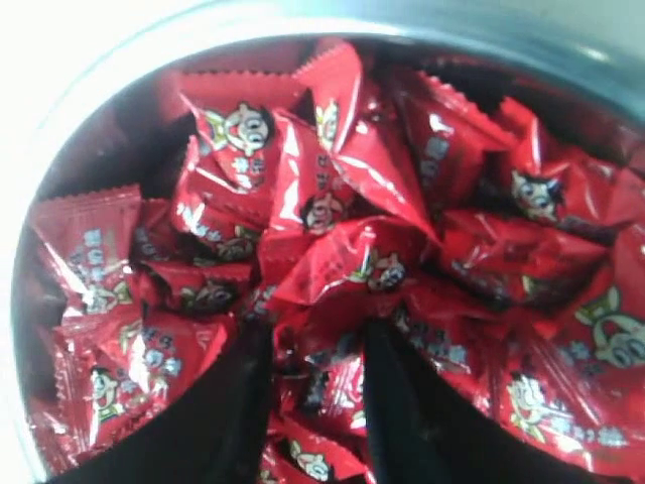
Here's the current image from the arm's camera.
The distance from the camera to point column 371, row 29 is 8.4 cm.
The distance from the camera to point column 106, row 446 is 15.6 cm.
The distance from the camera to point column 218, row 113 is 11.8 cm.
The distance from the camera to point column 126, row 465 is 6.2 cm.
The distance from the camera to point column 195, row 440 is 6.8 cm.
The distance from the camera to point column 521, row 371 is 12.1 cm.
